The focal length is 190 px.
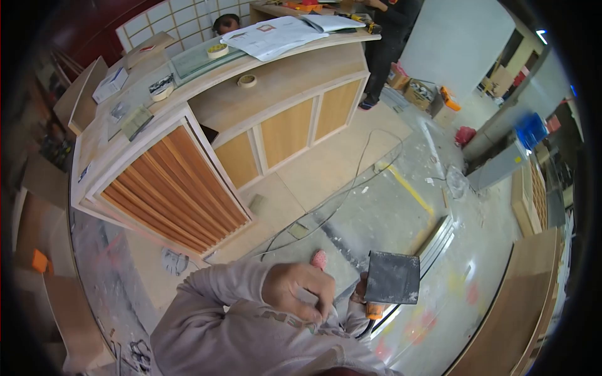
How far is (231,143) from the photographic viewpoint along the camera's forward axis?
35.23 inches

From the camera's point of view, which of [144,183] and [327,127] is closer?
[144,183]

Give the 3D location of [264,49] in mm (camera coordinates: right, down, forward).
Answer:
(-113, -527, 570)

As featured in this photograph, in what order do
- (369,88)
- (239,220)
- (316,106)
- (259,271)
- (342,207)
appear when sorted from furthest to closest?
(369,88) > (342,207) > (239,220) > (316,106) > (259,271)

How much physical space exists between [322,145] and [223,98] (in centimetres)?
86.3

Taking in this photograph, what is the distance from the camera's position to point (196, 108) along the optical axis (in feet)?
2.80

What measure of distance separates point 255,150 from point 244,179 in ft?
1.06

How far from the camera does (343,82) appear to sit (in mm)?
983

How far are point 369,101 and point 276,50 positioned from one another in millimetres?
1510

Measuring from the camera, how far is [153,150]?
49.3cm

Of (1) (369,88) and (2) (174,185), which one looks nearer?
(2) (174,185)

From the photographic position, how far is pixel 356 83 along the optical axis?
1073mm

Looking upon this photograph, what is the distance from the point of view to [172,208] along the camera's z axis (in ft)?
2.34

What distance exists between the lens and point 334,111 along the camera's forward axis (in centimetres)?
123.0

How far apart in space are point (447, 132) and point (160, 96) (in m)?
2.87

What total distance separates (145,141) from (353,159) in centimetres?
147.4

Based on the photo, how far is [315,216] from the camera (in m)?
1.47

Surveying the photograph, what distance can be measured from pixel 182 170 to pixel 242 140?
0.36 m

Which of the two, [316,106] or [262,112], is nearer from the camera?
[262,112]

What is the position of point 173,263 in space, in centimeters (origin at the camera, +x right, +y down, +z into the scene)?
(-87.1, 52.9, 111.8)

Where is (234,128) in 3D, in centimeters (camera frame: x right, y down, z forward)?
(-27.1, -27.6, 80.4)

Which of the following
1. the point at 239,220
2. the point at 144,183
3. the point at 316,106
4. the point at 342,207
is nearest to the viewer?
the point at 144,183

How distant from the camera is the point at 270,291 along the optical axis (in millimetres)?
220
